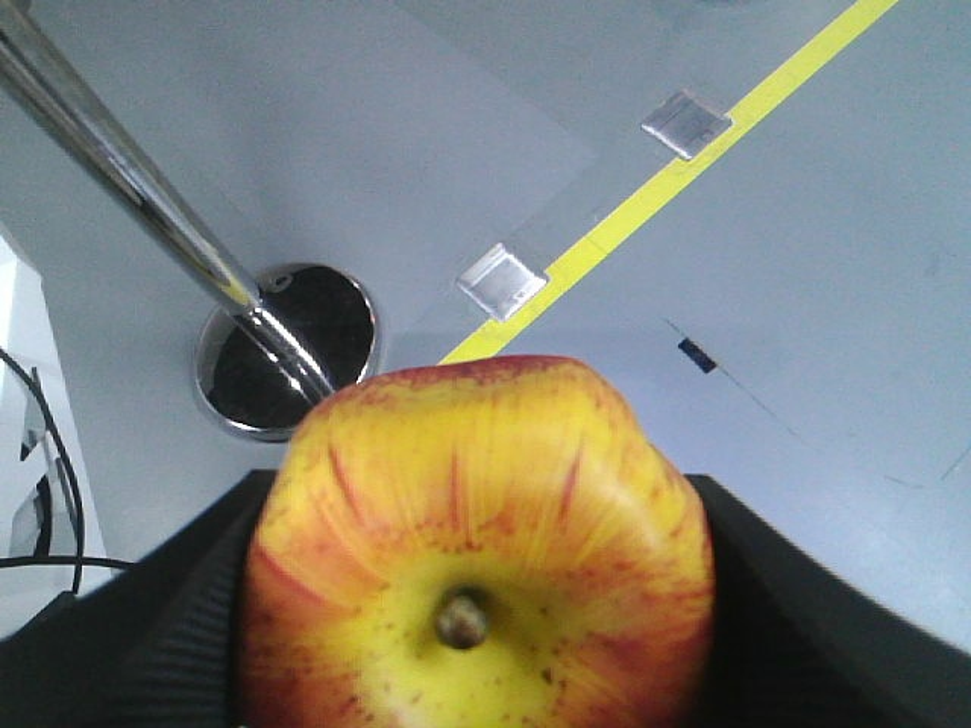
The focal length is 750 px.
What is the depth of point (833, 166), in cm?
129.0
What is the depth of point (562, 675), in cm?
9.2
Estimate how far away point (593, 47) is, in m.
1.479
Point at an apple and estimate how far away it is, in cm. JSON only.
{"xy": [480, 554], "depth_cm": 9.2}
